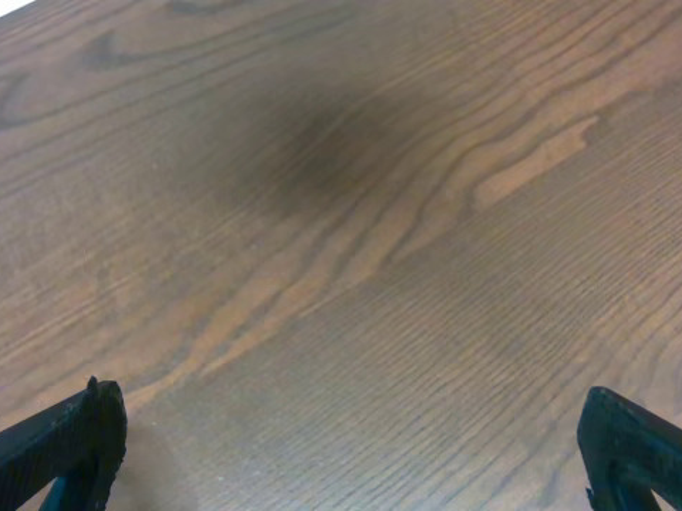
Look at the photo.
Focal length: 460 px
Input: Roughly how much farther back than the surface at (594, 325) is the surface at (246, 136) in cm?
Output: Around 4.7 centimetres
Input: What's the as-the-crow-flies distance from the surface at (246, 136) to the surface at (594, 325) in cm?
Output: Around 28.6 centimetres
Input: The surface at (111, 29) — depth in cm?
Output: Around 38.6 centimetres
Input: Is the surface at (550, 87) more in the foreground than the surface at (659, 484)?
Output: No
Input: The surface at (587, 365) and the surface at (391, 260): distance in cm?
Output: Around 14.8 centimetres
